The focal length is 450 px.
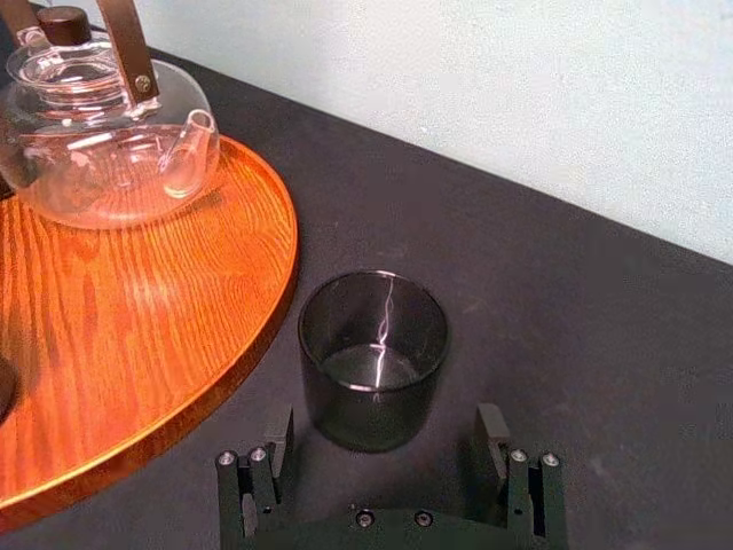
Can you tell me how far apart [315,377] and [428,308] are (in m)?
0.061

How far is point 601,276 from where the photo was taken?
0.299 metres

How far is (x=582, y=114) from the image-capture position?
32.2 centimetres

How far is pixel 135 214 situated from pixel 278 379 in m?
0.156

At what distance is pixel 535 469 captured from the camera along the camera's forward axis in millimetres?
150

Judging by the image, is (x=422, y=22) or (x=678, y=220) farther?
(x=422, y=22)

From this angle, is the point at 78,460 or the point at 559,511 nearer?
the point at 559,511

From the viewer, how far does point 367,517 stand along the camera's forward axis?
12.2 centimetres

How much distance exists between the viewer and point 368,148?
0.410 metres

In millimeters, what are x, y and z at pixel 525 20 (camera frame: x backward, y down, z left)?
(-310, -182, -108)

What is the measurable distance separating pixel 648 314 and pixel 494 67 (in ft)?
0.686

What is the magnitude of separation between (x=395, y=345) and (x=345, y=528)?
0.131 metres

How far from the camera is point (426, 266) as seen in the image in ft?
0.988

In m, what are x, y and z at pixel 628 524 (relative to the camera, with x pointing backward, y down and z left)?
(-0.192, 0.104, -0.111)

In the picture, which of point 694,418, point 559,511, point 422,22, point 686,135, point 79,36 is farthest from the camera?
point 422,22

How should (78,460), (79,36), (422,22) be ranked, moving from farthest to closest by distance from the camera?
(422,22) → (79,36) → (78,460)

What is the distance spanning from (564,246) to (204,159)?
25.2 centimetres

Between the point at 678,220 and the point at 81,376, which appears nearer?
the point at 81,376

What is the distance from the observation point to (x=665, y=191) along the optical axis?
1.041 ft

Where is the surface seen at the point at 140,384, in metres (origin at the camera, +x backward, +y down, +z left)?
(-0.227, 0.052, 0.116)

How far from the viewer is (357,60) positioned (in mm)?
409

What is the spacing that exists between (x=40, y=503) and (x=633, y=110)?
391mm

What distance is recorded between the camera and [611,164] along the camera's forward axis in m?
0.330
